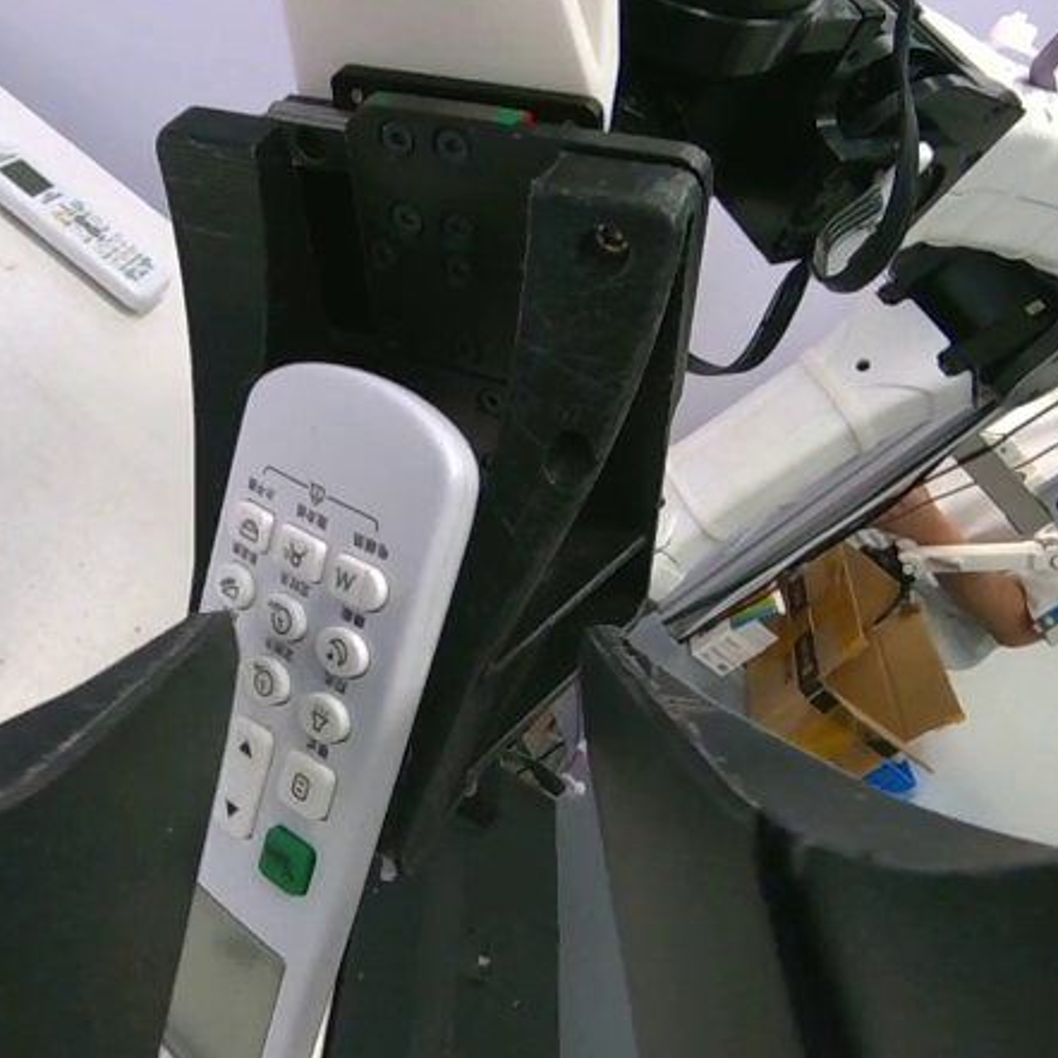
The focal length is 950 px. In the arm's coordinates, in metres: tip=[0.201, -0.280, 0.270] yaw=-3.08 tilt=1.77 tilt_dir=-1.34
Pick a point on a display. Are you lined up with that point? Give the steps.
Display: pixel (230, 970)
Going straight down, the gripper lands at: (309, 725)
Offset right in the picture ≈ 0.019 m (measured in the arm's xy plane; from this camera angle, the point appears left of the landing spot)
Offset up in the picture ≈ -0.017 m
Picture right, in the arm's axes = (cos(yaw), sin(yaw)) = (cos(-3.08), sin(-3.08)) = (-0.998, -0.062)
Picture up, in the arm's axes = (-sin(yaw), cos(yaw)) = (0.062, -0.998)
Move = offset right · picture right + offset up · picture up = 0.019 · (-0.998, -0.062) + (-0.017) · (0.062, -0.998) = (-0.020, 0.016) m
New position = tip + move = (0.201, -0.280) + (-0.020, 0.016) = (0.181, -0.264) m
Distance to move = √((-0.020)² + 0.016²) = 0.026 m
Lined up (within 0.02 m)? 0.026 ≥ 0.02, so no
